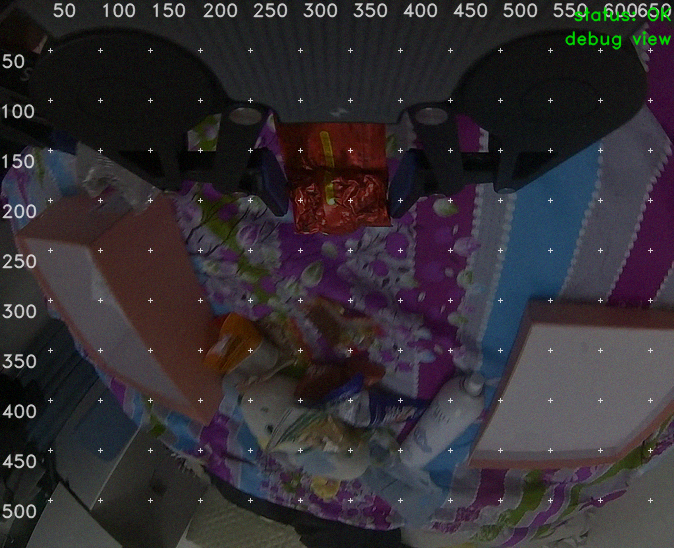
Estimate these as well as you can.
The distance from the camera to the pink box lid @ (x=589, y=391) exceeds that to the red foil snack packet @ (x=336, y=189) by 14.9 cm.
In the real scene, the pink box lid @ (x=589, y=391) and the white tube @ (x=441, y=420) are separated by 20.6 cm, point to point.
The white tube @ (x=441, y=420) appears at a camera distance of 33.8 cm.
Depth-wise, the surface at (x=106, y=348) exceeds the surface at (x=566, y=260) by 31.0 cm.
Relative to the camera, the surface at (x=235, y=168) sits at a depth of 8.5 cm.
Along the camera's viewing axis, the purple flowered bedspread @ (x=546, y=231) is 20.3 cm out.
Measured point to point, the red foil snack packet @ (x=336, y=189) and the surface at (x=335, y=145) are 2.0 cm apart.
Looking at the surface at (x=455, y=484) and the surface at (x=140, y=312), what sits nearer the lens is the surface at (x=140, y=312).
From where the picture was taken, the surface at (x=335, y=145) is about 13.1 cm away.
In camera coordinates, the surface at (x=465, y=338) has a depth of 30.4 cm.
